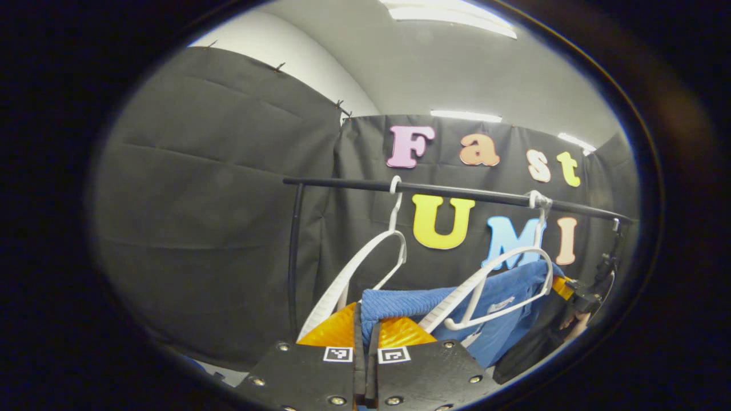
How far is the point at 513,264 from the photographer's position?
72.5cm

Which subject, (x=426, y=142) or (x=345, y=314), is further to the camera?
(x=426, y=142)

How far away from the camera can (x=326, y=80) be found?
153.7 cm

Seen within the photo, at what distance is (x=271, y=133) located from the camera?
0.823 metres

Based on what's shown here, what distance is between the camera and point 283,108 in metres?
0.867

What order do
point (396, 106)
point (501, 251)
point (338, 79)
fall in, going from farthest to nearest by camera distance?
point (396, 106)
point (338, 79)
point (501, 251)

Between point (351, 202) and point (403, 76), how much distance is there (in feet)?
7.649

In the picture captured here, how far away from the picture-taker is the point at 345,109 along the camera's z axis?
1.411 metres

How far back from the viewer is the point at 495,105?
5.824ft

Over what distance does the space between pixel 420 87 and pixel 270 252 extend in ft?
9.583

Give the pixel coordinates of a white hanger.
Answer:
(502,268)

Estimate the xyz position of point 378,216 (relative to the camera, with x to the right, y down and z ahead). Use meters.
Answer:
(0.081, 0.050, 1.090)

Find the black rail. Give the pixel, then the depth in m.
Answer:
(457, 192), 0.263 m

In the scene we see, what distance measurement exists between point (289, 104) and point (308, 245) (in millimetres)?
1016

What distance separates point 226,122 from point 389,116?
1099 millimetres

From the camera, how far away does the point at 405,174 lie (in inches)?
43.53

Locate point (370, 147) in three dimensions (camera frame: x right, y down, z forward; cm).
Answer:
(3.8, -48.1, 120.1)

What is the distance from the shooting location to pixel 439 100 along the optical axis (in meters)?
2.227

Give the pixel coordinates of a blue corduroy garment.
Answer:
[502, 297]

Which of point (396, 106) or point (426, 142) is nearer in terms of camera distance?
point (426, 142)
